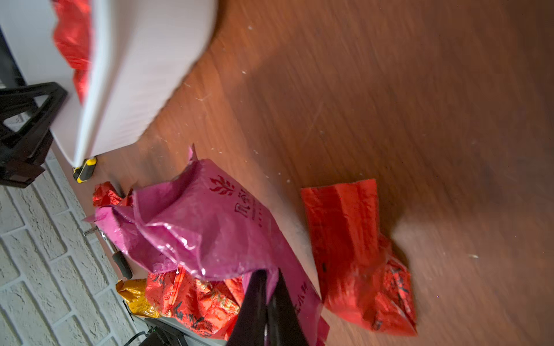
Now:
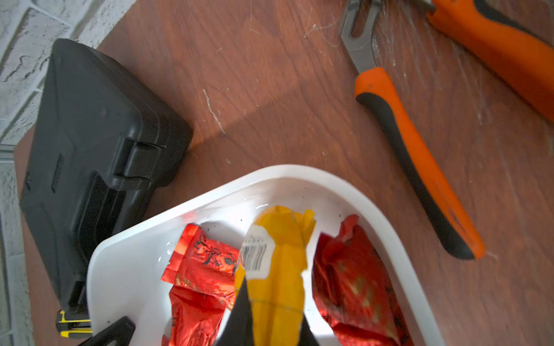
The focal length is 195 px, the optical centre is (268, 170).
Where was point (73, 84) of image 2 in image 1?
out of view
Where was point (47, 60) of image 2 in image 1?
out of view
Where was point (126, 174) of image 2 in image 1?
out of view
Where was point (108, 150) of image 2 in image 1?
out of view
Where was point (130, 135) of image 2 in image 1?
out of view
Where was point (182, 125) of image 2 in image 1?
out of view
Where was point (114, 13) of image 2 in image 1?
out of view
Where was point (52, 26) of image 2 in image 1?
out of view
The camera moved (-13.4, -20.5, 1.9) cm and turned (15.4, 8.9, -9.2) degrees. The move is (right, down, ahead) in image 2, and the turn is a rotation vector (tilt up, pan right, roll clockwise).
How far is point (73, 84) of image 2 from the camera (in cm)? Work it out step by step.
Match in image 1: out of view, so can't triangulate
Depth by eye ≈ 19.2 cm
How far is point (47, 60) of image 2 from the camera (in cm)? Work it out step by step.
Match in image 1: out of view, so can't triangulate
Depth by eye ≈ 29.2 cm
